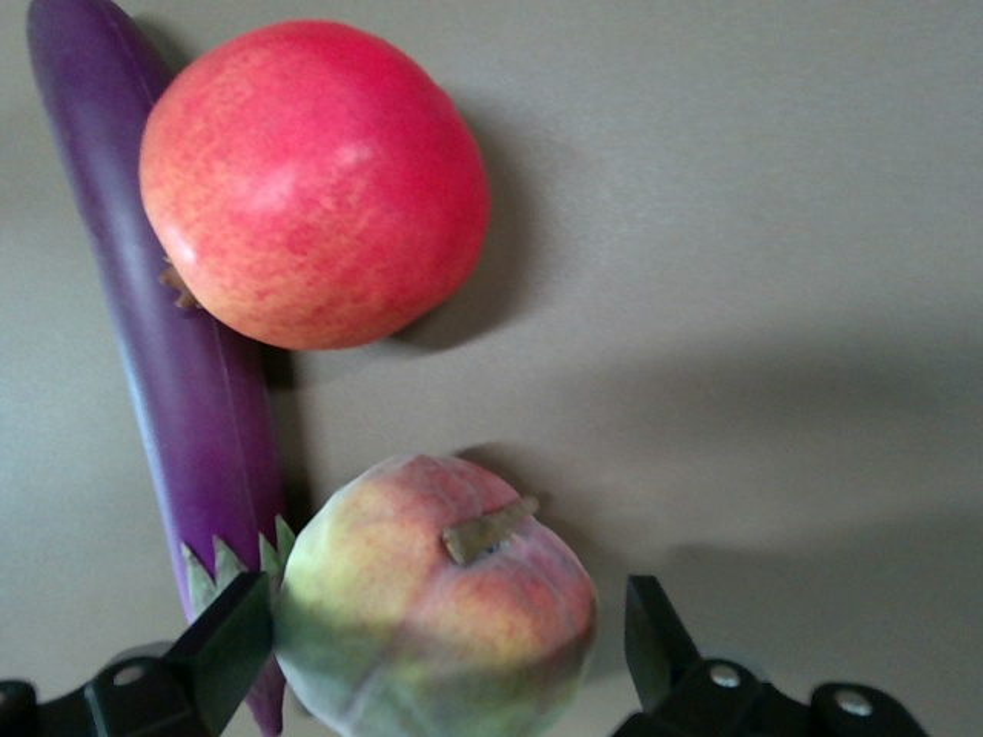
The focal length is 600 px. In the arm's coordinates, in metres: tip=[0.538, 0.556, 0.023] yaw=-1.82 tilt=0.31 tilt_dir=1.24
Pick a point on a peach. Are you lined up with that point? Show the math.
Peach: at (438, 590)
Going straight down, the gripper lands at: (456, 587)
Error right in the image ~ 0.007 m, ignoring height (the point only appears left of the landing spot because of the viewpoint)
Error up in the image ~ 0.013 m
Image right, in the arm's axes = (cos(yaw), sin(yaw)) = (cos(-1.82), sin(-1.82)) = (-0.247, -0.969)
Image up, in the arm's axes = (-sin(yaw), cos(yaw)) = (0.969, -0.247)
Move = error right * image right + error up * image up = 0.007 * (-0.247, -0.969) + 0.013 * (0.969, -0.247) = (0.011, -0.010) m
Goal = tip + move = (0.538, 0.556) + (0.011, -0.010) = (0.549, 0.546) m
Distance to move = sqrt(0.011**2 + (-0.010)**2) = 0.015 m
Lined up (within 0.02 m)? 0.015 < 0.02, so yes
